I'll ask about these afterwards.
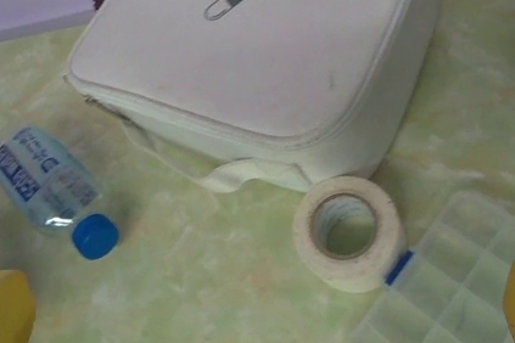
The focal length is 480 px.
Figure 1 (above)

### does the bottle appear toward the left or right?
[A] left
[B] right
[A] left

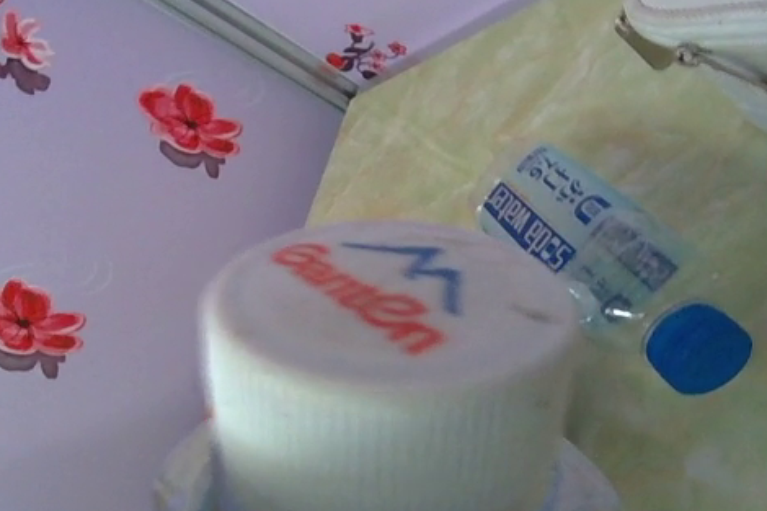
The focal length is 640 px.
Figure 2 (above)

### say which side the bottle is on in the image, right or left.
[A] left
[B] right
[B] right

